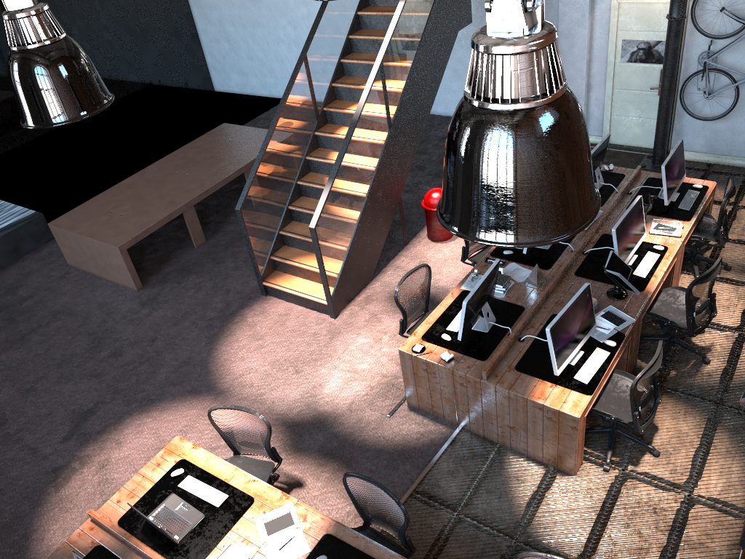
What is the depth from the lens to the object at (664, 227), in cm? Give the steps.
Edge pixels: (650, 226), (682, 229)
True size parallel to the image plane ~ 34.3 cm
Apparent size = sqrt((682 - 650)**2 + (229 - 226)**2) = 32 px
Focal length ~ 650 px
Depth = focal length * true size / apparent size = 650 * 34.3 / 32 = 696.7 cm
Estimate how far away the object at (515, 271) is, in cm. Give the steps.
Edge pixels: (504, 267), (527, 277)
True size parallel to the image plane ~ 26.4 cm
Apparent size = sqrt((527 - 504)**2 + (277 - 267)**2) = 25 px
Depth = focal length * true size / apparent size = 650 * 26.4 / 25 = 686.4 cm
